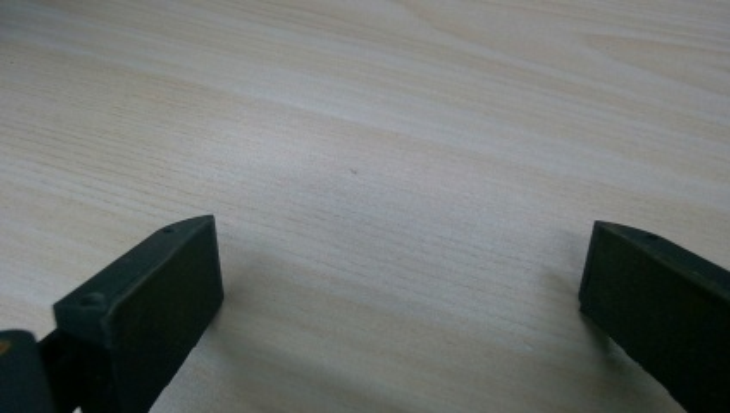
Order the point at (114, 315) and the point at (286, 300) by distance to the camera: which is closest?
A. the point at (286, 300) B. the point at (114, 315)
B. the point at (114, 315)
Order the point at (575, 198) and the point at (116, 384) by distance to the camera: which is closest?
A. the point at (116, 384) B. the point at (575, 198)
A. the point at (116, 384)
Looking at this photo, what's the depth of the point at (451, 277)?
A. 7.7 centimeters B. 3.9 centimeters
A. 7.7 centimeters
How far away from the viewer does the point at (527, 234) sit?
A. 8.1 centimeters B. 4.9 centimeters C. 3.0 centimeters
A. 8.1 centimeters
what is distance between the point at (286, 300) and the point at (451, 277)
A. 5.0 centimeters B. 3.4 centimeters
B. 3.4 centimeters
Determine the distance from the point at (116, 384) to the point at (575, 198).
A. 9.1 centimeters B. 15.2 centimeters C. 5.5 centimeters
A. 9.1 centimeters
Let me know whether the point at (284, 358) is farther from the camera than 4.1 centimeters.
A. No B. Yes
B. Yes
